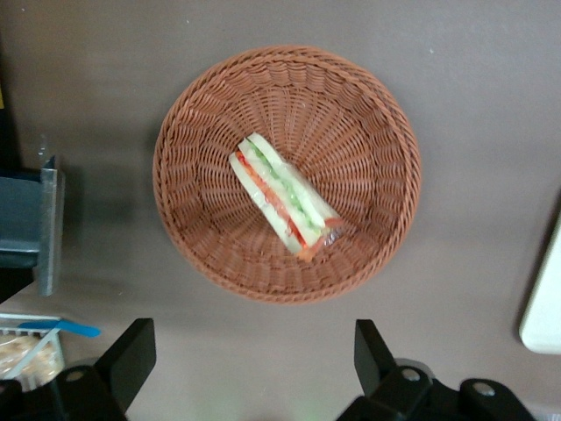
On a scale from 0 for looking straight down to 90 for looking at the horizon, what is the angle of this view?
21°

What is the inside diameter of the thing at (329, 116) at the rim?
10.8 inches

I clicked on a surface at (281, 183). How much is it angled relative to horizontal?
49°

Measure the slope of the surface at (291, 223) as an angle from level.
43°

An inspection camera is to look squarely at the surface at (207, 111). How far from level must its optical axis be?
27°

